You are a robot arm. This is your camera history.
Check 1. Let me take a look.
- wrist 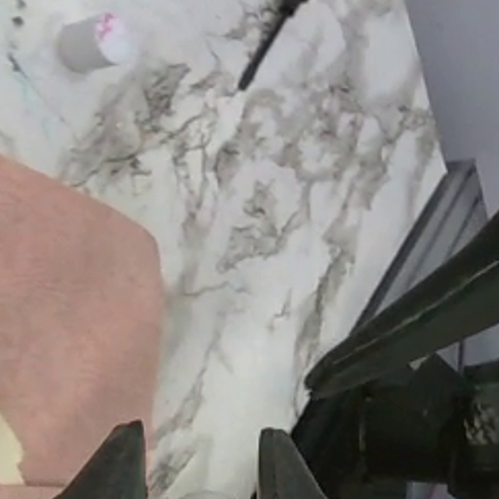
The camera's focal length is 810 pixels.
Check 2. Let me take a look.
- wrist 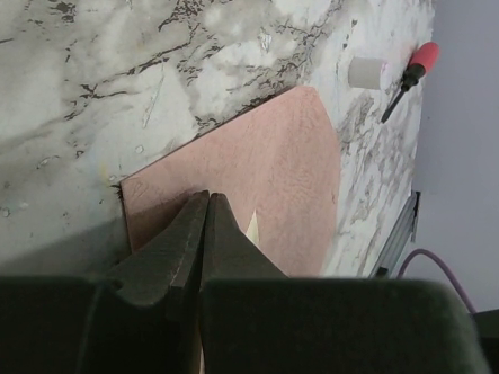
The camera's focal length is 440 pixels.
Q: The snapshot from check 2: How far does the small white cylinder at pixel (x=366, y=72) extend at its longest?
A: The true length of the small white cylinder at pixel (x=366, y=72), not its pixel size, is 26 mm.
